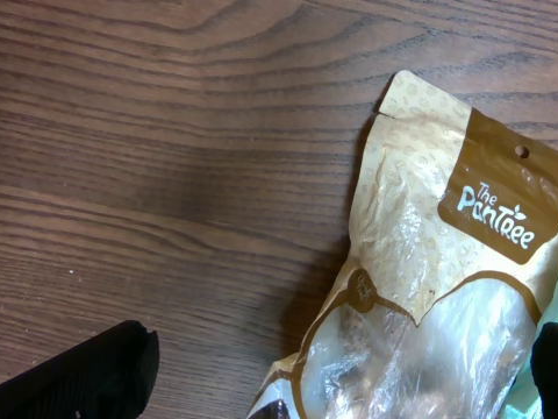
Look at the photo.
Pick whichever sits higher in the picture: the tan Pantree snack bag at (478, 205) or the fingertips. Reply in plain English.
In the picture, the tan Pantree snack bag at (478, 205) appears higher than the fingertips.

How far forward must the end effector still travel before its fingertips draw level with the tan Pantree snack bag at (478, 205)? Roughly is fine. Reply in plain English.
About 9 cm.

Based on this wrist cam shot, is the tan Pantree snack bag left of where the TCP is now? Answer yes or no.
No.

